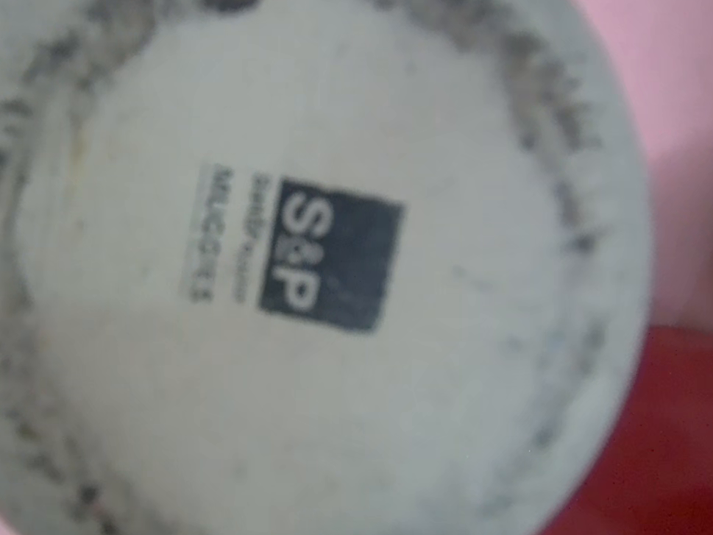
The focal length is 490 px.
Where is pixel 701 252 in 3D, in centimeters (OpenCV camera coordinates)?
(8.5, -0.5, 16.6)

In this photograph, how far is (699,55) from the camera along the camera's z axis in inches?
6.22

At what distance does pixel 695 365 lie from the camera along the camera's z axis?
0.470 ft

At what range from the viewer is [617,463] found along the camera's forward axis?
0.131m

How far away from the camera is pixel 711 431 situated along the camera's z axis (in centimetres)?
12.6

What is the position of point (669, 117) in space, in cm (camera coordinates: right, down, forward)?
(7.6, -3.7, 15.8)

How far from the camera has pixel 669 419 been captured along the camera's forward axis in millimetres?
132

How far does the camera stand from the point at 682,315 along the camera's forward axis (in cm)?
16.7

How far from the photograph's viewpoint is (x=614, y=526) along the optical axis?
0.412 ft

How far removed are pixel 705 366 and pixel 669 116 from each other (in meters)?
0.059

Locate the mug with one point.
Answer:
(281,258)

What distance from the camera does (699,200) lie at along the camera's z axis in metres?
0.164
